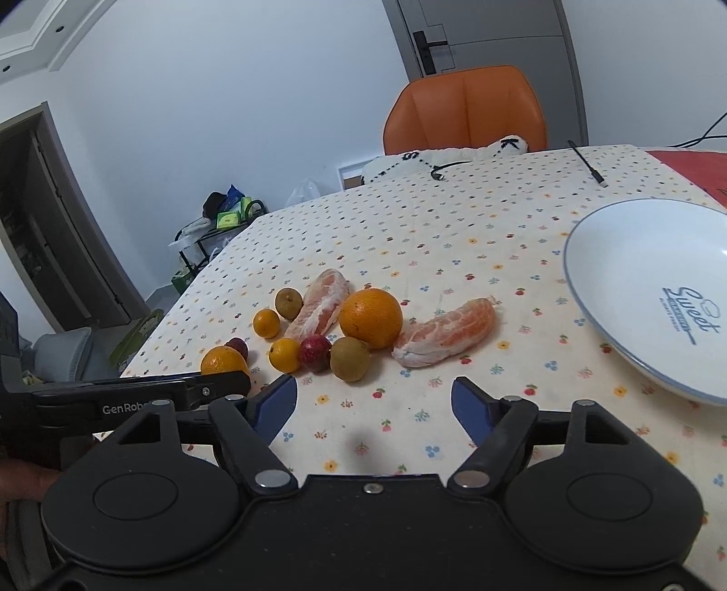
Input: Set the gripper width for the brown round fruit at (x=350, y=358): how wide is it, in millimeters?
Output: 26
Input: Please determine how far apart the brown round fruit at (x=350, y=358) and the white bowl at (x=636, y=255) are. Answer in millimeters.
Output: 228
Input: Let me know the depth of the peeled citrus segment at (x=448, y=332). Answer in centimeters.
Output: 19.7
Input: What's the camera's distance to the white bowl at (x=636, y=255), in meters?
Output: 0.202
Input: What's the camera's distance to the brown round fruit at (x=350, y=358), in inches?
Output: 8.1
